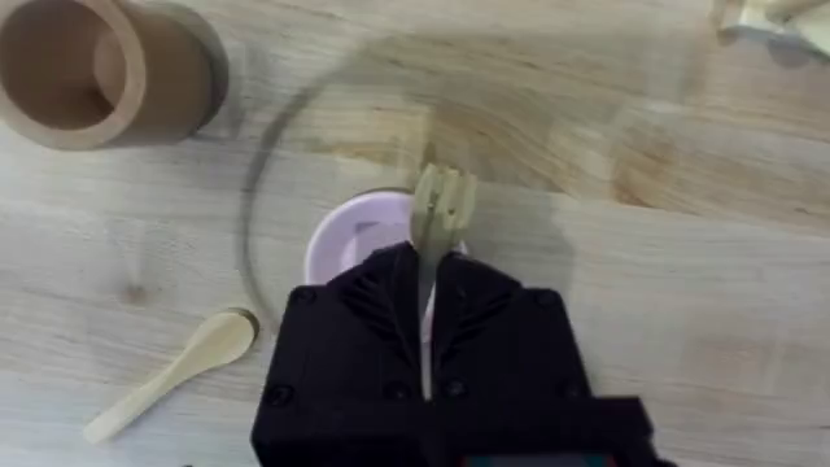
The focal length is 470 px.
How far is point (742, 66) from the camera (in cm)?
22.4
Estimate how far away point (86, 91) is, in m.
0.200
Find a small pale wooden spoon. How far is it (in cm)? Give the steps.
Position in the image: (221, 343)
Opposite edges: (97, 416), (255, 318)
Size in pixels = √((255 − 97)² + (416 − 318)²) = 186 px
True size ≈ 10.1 cm
Distance from the camera = focal length × true size ÷ size in pixels = 470 × 10.1 ÷ 186 = 25.5 cm
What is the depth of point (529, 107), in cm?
22.5
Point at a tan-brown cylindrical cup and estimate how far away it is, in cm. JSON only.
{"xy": [105, 65], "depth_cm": 20.5}
